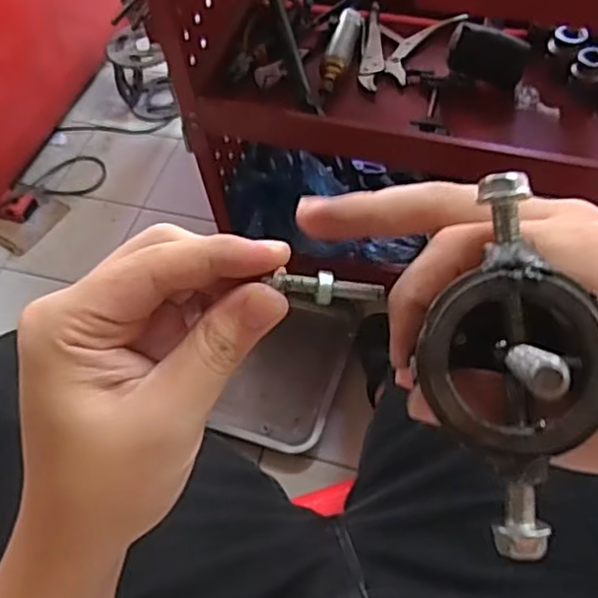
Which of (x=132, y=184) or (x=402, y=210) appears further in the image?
(x=132, y=184)

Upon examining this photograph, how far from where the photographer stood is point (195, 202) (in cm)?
126.9

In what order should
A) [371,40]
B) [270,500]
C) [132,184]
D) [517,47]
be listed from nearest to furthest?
[270,500]
[517,47]
[371,40]
[132,184]

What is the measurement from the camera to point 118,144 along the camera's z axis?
1.39 metres

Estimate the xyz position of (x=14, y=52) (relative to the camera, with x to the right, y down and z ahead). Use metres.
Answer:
(-0.605, -0.524, 1.409)

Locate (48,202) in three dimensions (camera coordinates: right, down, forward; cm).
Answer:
(-48.9, -19.0, 131.5)

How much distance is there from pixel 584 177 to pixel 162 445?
3.148 feet

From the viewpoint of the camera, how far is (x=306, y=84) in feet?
2.94

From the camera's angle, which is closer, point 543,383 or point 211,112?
point 543,383

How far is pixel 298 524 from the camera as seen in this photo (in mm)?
479

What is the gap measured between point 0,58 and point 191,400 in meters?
1.44

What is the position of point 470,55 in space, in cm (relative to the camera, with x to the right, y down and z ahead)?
(22.5, -32.0, 85.5)

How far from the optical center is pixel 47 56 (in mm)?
1461

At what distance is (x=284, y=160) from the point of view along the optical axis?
3.569ft

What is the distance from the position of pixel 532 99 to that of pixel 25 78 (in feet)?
3.57

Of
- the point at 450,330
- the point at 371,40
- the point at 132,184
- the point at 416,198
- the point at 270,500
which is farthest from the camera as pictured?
the point at 132,184

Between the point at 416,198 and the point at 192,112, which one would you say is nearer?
the point at 416,198

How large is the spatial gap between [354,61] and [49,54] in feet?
2.81

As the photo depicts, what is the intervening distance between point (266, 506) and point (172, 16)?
1.898ft

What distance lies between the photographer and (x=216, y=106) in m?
0.88

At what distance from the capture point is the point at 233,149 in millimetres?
1073

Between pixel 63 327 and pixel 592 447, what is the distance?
15.6cm

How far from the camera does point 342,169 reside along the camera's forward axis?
3.592 feet
